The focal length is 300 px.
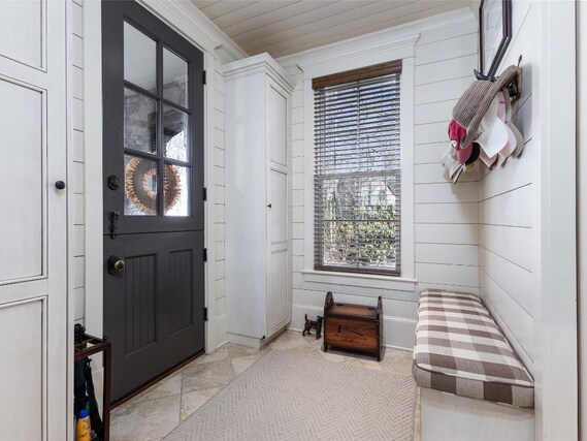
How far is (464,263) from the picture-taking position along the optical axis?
91.2 inches

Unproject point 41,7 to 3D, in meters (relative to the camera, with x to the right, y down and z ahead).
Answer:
(-0.87, -0.74, 1.04)

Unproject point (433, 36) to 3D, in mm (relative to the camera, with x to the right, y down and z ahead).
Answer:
(1144, -1496, 2400)

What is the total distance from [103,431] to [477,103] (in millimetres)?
2109

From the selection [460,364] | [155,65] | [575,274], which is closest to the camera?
[575,274]

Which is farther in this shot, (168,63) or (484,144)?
(168,63)

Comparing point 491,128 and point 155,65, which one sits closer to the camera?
point 491,128

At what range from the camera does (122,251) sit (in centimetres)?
175

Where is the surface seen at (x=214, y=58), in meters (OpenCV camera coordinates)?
(-0.67, -1.36, 2.50)

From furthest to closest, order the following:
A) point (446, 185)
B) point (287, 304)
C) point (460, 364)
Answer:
point (287, 304) > point (446, 185) > point (460, 364)

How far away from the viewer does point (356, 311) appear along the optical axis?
8.14ft

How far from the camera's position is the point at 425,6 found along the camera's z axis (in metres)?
2.26

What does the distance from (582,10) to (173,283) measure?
2381 mm

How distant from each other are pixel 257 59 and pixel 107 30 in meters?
1.12

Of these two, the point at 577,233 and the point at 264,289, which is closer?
the point at 577,233

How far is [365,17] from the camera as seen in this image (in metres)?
2.38

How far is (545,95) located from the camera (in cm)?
95

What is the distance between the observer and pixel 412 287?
8.12 ft

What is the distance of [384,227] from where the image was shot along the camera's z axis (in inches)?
102

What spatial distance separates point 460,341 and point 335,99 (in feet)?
7.30

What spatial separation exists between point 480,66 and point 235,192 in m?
2.09

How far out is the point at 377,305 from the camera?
100 inches

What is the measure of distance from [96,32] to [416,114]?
2254 mm
